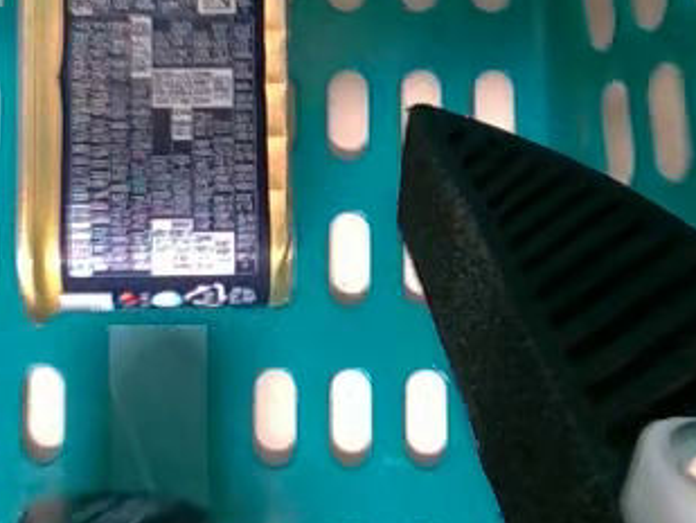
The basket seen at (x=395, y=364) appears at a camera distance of 9 inches.
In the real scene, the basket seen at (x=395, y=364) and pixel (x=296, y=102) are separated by 3 inches, point to point.
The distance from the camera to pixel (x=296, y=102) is 9 inches.
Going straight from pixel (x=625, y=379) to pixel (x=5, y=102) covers 7 inches.
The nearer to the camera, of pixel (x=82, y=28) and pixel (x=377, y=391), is pixel (x=82, y=28).
